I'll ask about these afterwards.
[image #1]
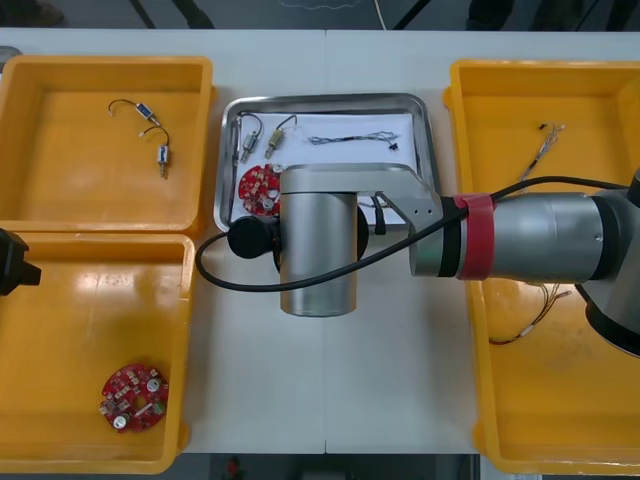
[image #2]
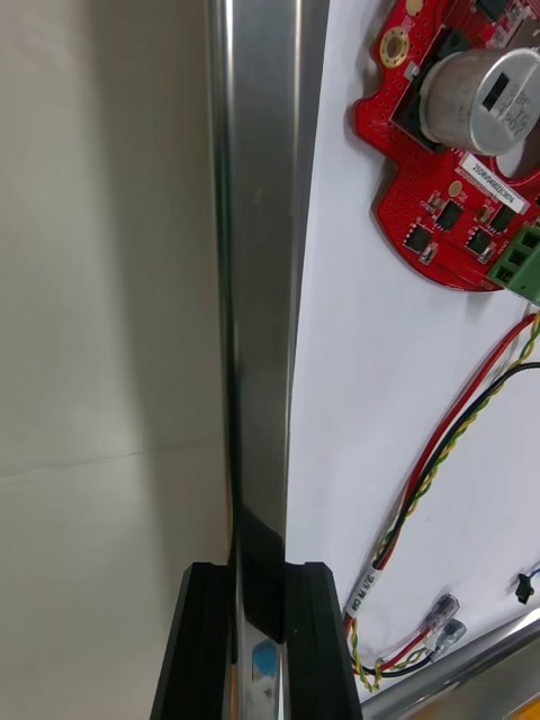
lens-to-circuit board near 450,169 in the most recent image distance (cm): 12.2
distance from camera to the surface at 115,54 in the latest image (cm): 8.4
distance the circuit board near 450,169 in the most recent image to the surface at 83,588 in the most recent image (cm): 16.6
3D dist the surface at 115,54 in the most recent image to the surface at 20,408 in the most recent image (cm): 8.0
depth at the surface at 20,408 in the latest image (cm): 10.7
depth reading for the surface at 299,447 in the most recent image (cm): 15.0
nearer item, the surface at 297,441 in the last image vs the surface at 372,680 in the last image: surface at 297,441 in the last image
